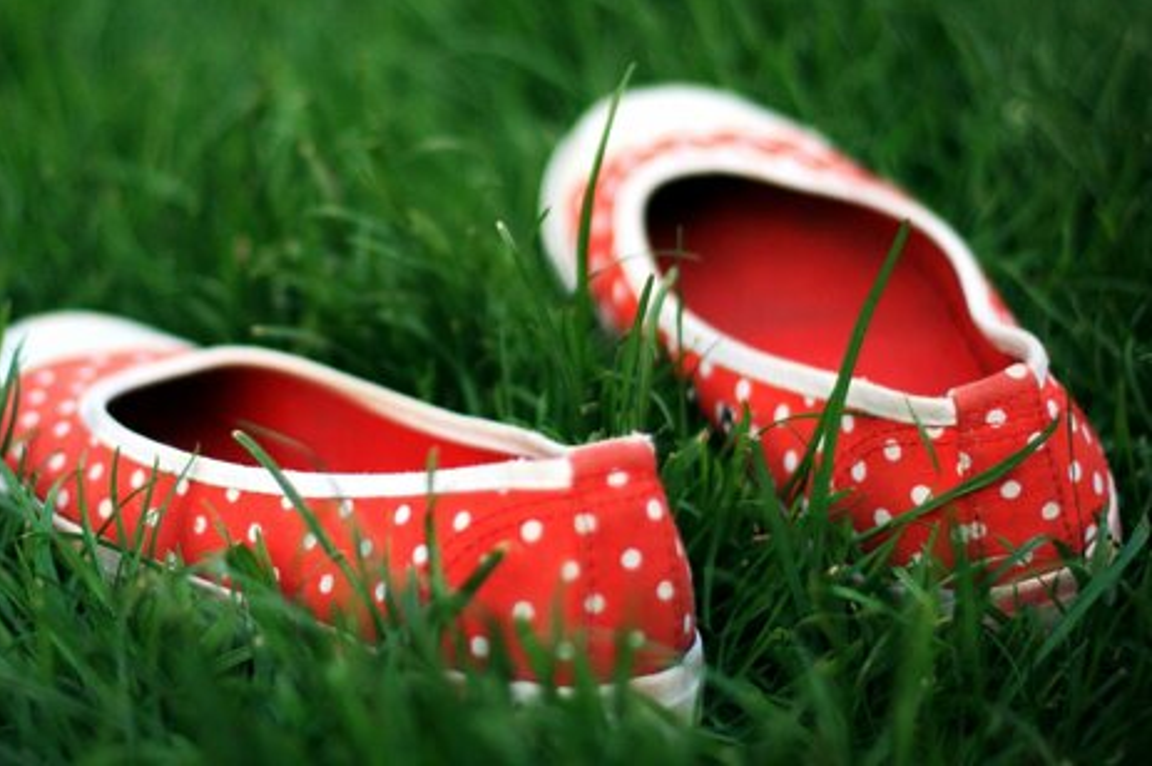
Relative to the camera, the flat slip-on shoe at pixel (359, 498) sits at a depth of 56cm.
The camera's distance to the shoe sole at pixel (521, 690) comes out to 53cm.
